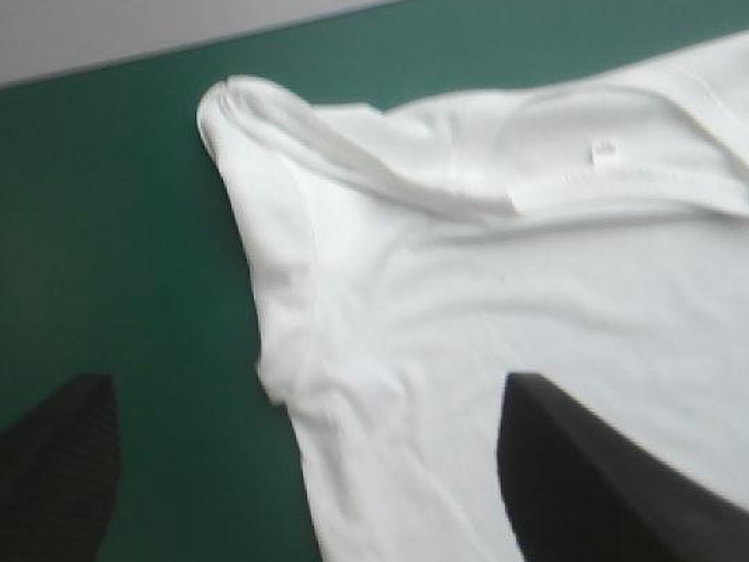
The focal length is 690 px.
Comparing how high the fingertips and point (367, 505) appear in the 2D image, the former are higher.
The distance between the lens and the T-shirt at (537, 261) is 401 mm.
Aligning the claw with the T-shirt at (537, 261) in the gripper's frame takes 135 mm to the right and 82 mm down.
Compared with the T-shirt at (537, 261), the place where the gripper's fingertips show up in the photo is lower.
